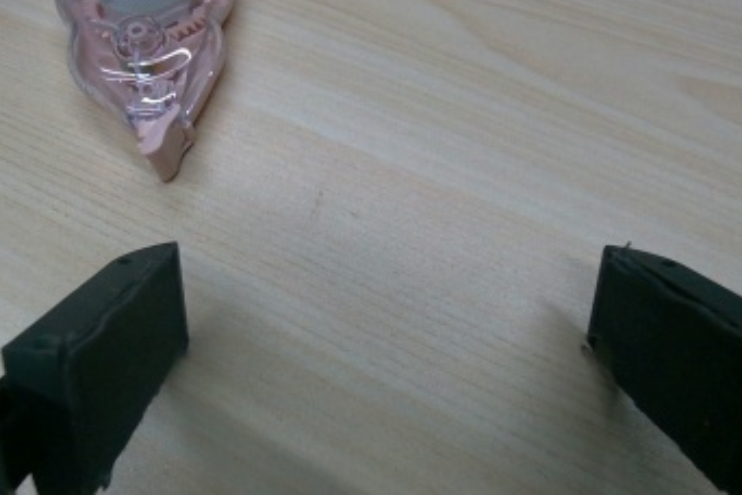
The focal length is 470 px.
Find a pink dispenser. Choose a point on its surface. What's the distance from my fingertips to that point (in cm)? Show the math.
Where the fingertips would meet: at (383, 261), depth ≈ 11.2 cm
Pink dispenser: at (148, 40), depth ≈ 12.8 cm
Ahead = object depth − fingertip depth = 12.8 − 11.2 = 1.6 cm
Right of the fingertips ≈ -6.3 cm
Down from the fingertips ≈ -6.0 cm
Straight-line distance = √(ahead² + right² + down²) = √(1.6² + (-6.3)² + (-6.0)²) = 8.8 cm
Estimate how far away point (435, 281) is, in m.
0.106
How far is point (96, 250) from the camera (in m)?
0.109
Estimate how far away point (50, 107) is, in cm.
13.0
